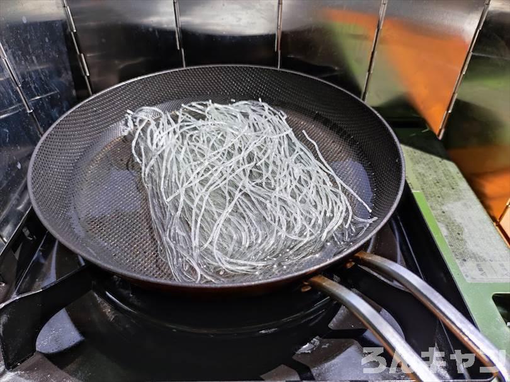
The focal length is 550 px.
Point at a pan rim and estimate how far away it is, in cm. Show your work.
Location: (222, 284)
Edge pixels: (33, 208), (402, 193)
Size in the image = √((402 − 33)² + (208 − 193)²) = 369 px
Real size ≈ 23.2 cm
Depth = focal length × real size / size in the image = 550 × 23.2 / 369 = 34.6 cm
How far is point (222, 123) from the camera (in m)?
0.502
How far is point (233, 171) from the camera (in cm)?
46.3
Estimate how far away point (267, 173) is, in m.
0.460
